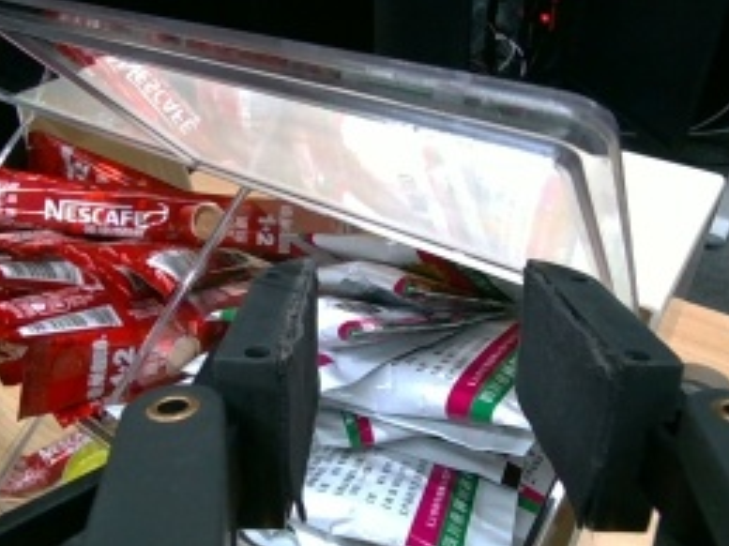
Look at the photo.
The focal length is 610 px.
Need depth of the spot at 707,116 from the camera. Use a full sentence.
From the lens, the spot at 707,116 is about 180.9cm away.
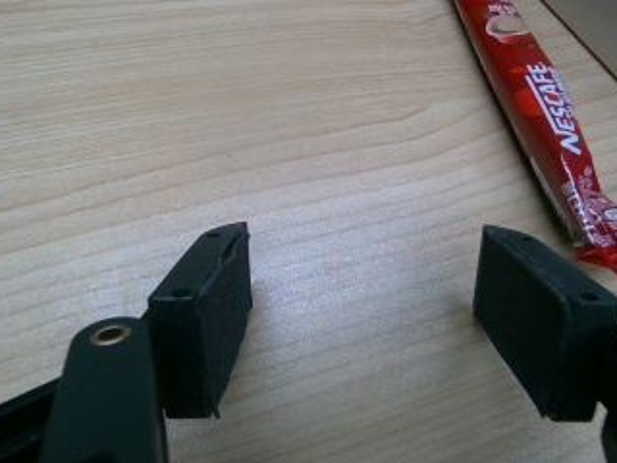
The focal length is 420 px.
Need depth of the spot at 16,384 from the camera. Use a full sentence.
From the lens, the spot at 16,384 is about 9.8cm away.
